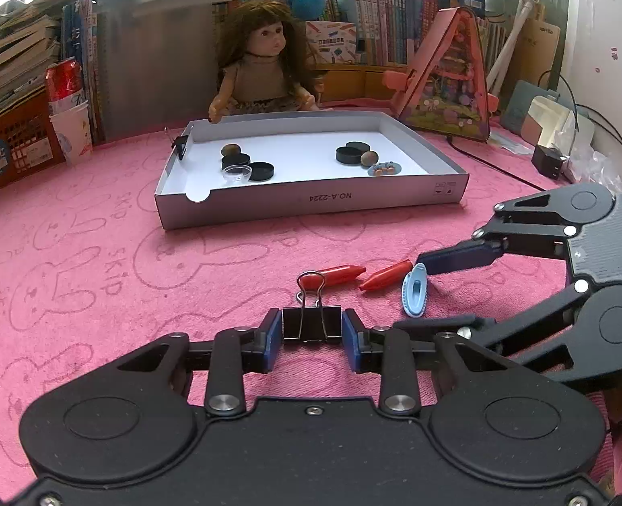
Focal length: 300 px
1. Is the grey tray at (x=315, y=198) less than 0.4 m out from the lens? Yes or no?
yes
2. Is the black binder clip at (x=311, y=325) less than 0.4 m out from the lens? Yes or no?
yes
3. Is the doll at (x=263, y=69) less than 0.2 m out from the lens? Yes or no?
no
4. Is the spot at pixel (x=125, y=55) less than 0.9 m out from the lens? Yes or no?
yes
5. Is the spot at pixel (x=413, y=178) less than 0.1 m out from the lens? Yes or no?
no
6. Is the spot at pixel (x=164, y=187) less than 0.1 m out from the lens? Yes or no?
no
